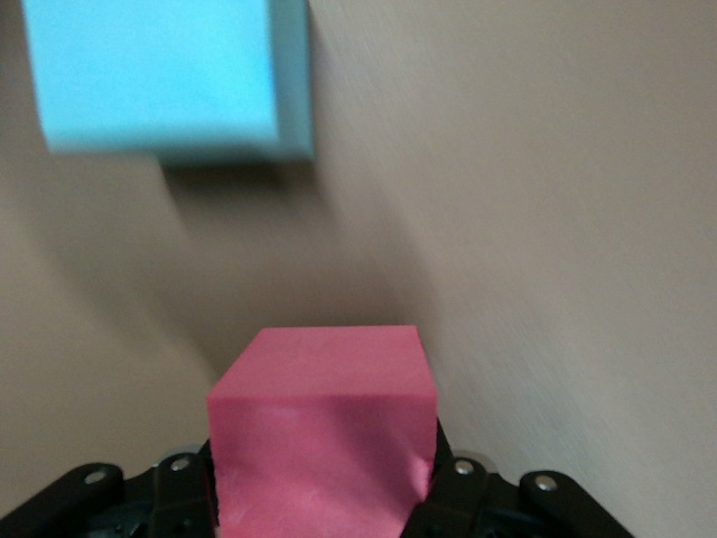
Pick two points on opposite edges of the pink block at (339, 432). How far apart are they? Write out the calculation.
Physical span ≈ 5.8 cm
Opposite edges: (211, 432), (435, 432)
Span in the image = 435 - 211 = 224 px
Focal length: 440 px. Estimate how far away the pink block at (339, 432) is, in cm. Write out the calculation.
Distance from the camera = focal length × physical span / span in the image = 440 × 5.8 / 224 = 11.4 cm
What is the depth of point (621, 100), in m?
0.157
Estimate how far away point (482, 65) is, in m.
0.158
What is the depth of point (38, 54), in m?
0.108
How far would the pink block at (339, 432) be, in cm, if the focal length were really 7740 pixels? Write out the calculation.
Distance from the camera = focal length × physical span / span in the image = 7740 × 5.8 / 224 = 200.4 cm
